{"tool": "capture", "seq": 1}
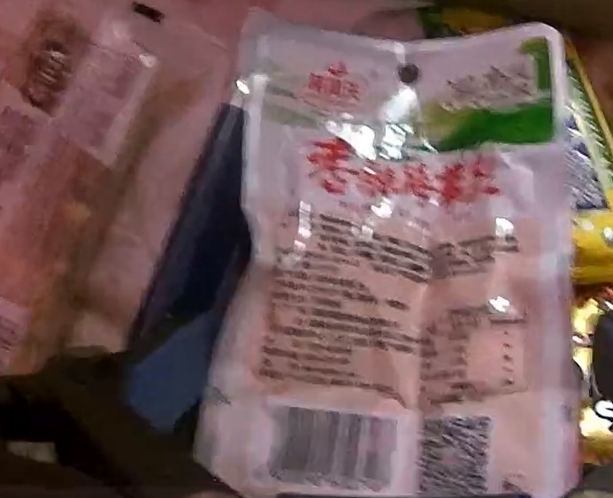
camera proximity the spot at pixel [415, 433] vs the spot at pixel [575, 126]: The spot at pixel [415, 433].
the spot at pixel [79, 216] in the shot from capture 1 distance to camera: 146 mm.
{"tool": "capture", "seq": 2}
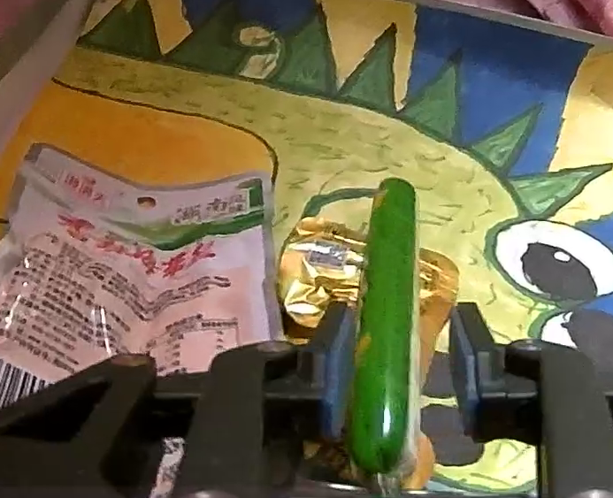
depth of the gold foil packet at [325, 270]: 227 mm.
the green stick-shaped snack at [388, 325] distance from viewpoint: 181 mm.
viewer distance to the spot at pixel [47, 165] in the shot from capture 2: 240 mm.
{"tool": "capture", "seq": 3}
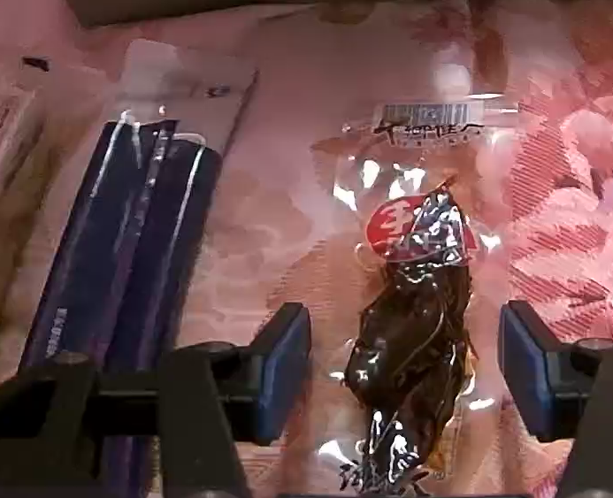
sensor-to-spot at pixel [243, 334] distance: 177 mm.
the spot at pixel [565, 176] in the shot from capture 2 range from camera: 285 mm.
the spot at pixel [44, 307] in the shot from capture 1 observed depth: 138 mm.
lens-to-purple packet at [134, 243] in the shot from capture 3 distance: 179 mm.
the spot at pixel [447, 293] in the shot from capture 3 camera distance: 152 mm.
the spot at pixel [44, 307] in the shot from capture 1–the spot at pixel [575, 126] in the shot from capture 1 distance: 159 mm.
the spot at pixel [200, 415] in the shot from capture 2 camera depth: 85 mm.
